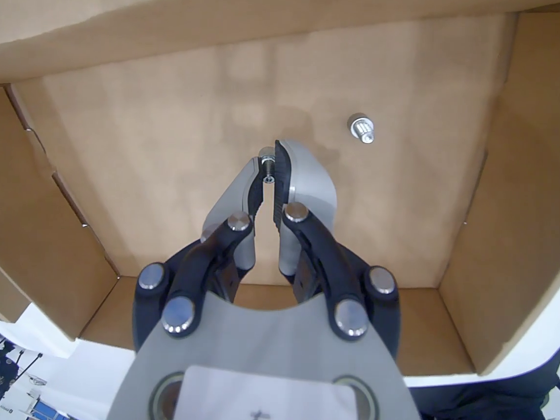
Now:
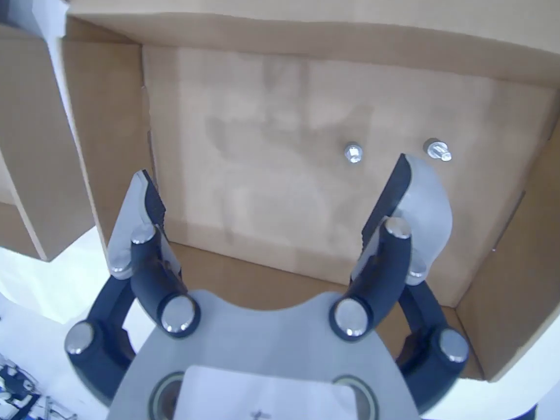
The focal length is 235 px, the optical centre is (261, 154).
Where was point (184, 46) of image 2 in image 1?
[47, 73]
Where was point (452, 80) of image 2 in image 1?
[359, 35]
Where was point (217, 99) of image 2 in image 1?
[105, 123]
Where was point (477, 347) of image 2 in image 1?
[464, 333]
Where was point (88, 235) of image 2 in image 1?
hidden
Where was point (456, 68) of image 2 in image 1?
[351, 20]
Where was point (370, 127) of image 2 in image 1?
[278, 116]
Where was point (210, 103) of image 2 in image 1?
[100, 130]
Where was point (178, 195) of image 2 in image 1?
[114, 231]
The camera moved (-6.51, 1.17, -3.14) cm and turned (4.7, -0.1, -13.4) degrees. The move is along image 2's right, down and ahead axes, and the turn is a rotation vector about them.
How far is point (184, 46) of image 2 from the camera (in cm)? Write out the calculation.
In image 1: (47, 73)
Lens distortion: too large to triangulate
Estimated depth ≈ 17.7 cm
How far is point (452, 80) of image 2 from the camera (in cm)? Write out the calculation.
In image 1: (359, 35)
Lens distortion: small
Without the rotation = (359, 35) rotated by (-4.7, 0.1, 13.4) degrees = (378, 83)
Shift in x = 378 - 452 = -74 px
Pixels from centre = 378 - 261 = 117 px
Depth = (focal length * move right - pixels from centre * move ahead) / shift = (235 * (-6.51) - 117 * (-3.14)) / (-74) = (-1529.85 - (-367.38)) / (-74) = -1162.47 / (-74) = 15.7 cm
